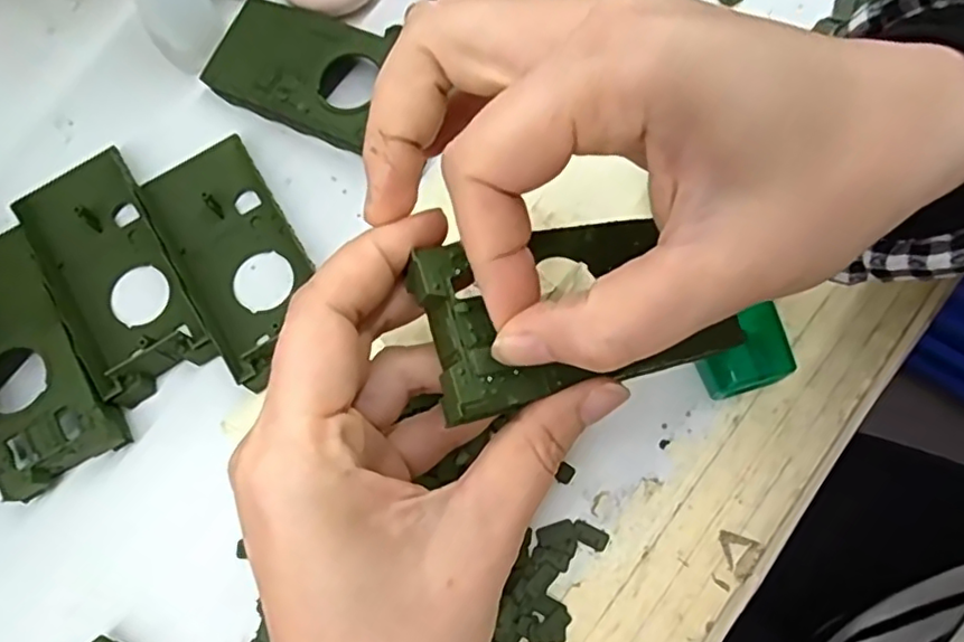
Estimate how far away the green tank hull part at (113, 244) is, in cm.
27.0
